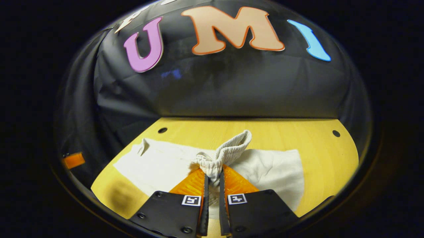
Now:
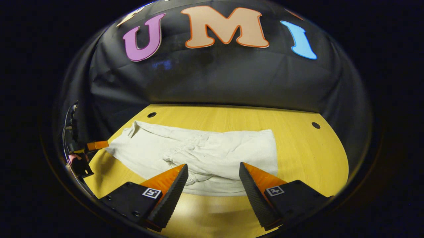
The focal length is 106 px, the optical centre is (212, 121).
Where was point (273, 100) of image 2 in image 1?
[292, 108]
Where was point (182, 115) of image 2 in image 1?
[195, 131]
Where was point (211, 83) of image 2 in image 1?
[226, 94]
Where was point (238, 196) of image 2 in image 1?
hidden
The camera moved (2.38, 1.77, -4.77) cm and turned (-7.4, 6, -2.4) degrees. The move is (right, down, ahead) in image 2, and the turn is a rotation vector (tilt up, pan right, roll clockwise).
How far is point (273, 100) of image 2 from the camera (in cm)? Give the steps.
In image 1: (292, 108)
Lens distortion: too large to triangulate
Depth ~ 46.0 cm
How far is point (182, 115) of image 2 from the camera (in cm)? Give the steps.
In image 1: (195, 131)
Lens distortion: small
With the camera's turn undone = (195, 131) rotated by (7.4, -6, 2.4) degrees = (183, 116)
Shift in x = 183 - 182 = 1 px, too small to triangulate
Depth ~ 50.8 cm
